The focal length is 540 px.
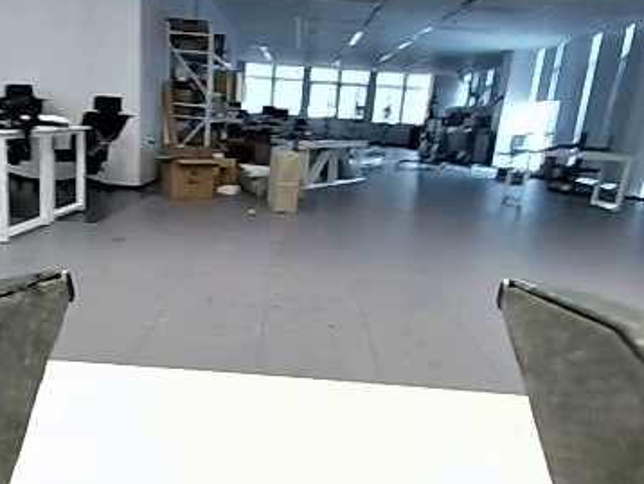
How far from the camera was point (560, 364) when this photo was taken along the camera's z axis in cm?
7.9

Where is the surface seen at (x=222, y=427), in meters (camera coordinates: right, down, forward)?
(-0.072, 0.134, 0.384)

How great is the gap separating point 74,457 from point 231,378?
14.0 cm

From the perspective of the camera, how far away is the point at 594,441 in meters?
0.070

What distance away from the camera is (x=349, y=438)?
389 mm

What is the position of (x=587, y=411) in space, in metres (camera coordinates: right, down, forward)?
(0.034, 0.022, 0.072)

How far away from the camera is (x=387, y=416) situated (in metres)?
0.421

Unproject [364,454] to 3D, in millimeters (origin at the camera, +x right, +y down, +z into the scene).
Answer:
(29, 147, 372)

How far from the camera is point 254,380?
1.475 ft

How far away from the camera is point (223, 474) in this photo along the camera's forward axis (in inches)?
13.29

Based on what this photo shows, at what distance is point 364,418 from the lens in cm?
41.4

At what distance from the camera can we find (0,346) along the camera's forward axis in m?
0.073

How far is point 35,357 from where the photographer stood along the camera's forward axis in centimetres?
8.2
